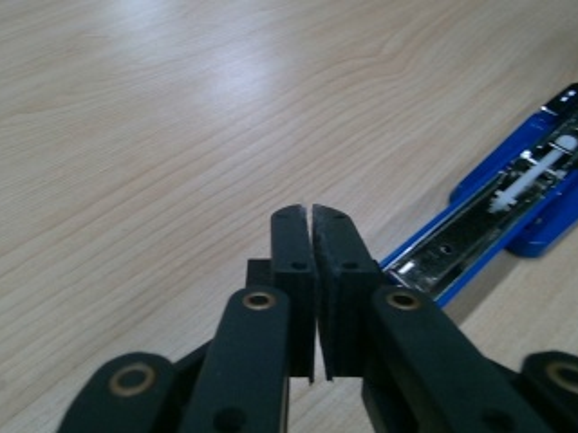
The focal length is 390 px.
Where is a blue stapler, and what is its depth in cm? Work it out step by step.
Pixel: (573, 152)
Opposite edges: (499, 146), (572, 227)
Apparent size = √((572 - 499)² + (227 - 146)²) = 109 px
True size ≈ 5.4 cm
Depth = focal length · true size / apparent size = 390 · 5.4 / 109 = 19.3 cm
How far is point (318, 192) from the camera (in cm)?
20.9
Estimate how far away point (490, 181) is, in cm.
16.8
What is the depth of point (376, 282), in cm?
7.7
